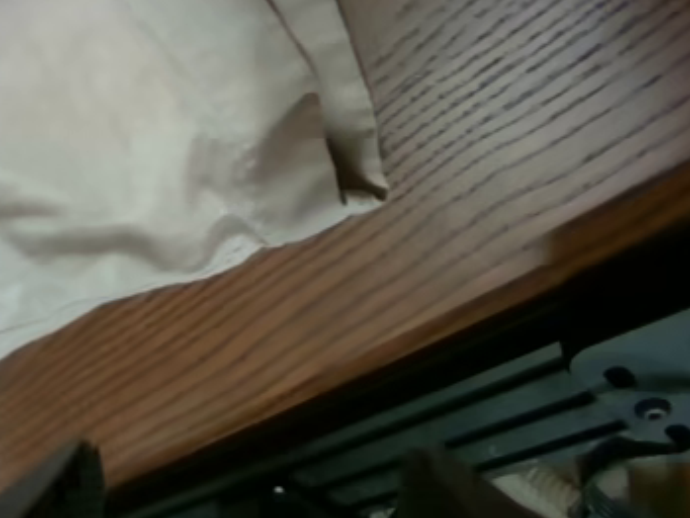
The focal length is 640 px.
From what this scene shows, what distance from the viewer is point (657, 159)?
173 millimetres

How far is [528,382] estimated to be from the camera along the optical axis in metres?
0.215

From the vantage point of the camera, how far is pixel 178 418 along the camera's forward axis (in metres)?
0.273

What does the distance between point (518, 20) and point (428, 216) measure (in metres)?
0.060

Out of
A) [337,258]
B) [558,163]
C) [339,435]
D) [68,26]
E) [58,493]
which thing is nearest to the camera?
[58,493]

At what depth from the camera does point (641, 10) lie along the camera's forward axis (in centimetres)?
14.6

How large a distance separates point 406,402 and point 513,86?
114 mm

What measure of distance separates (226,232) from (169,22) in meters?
0.068

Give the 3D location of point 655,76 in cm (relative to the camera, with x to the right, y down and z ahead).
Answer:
(7.0, -4.2, 15.7)

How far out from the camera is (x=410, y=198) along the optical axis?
185mm

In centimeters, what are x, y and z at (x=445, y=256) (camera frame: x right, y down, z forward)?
(2.9, -0.1, 19.9)

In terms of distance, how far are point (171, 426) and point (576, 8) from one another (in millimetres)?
223

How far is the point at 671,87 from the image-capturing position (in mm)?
159

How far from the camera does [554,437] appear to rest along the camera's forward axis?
232 millimetres

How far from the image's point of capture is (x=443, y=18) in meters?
0.148

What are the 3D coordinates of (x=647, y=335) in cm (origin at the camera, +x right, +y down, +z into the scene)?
(8.3, 2.1, 19.3)

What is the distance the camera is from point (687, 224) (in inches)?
6.81

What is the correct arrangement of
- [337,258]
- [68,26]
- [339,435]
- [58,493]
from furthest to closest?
1. [339,435]
2. [337,258]
3. [68,26]
4. [58,493]

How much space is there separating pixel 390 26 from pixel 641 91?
61 millimetres

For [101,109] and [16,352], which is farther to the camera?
[16,352]

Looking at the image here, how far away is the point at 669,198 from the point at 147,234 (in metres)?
0.146

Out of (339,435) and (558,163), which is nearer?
(558,163)

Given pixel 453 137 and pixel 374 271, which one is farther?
pixel 374 271
